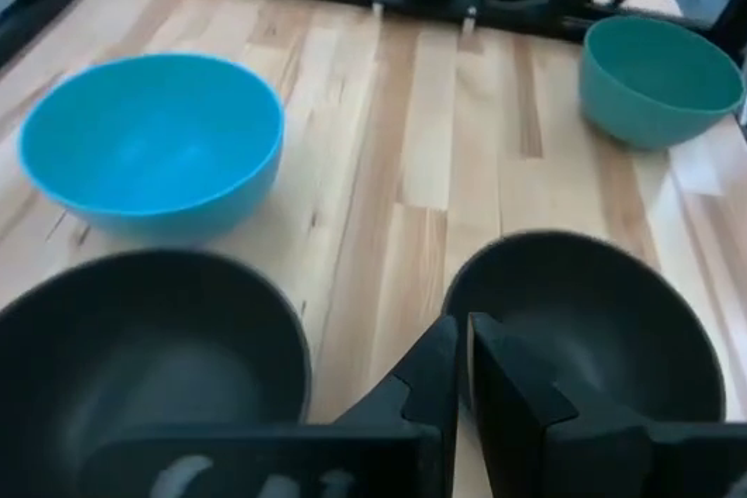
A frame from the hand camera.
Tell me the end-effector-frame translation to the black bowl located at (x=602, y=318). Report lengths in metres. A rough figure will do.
Right 0.11 m; down 0.08 m; forward 0.16 m.
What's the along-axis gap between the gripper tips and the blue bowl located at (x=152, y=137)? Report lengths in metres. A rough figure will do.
0.25 m.
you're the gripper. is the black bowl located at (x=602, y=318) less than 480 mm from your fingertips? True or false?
True.
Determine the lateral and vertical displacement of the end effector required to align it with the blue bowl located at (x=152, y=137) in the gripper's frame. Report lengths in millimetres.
Left 207 mm; up 24 mm.
